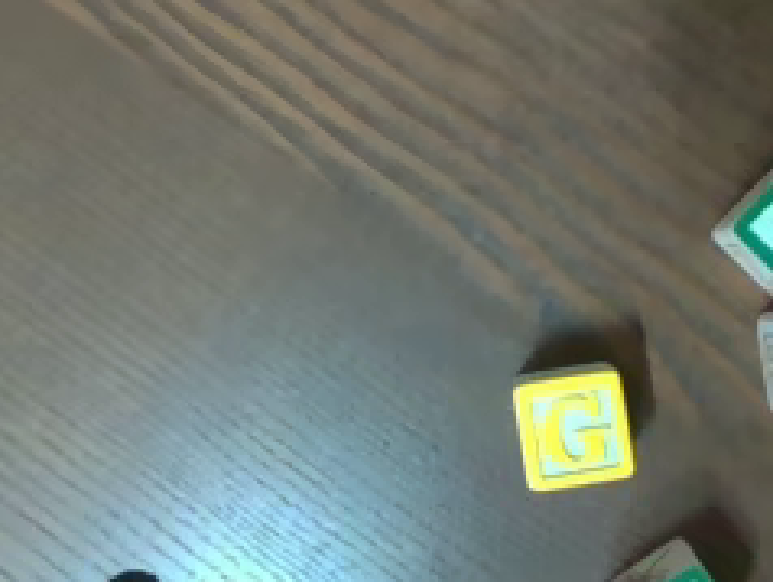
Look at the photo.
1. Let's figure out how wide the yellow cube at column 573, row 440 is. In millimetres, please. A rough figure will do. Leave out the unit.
29
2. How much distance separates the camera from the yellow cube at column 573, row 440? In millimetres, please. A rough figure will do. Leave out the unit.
293
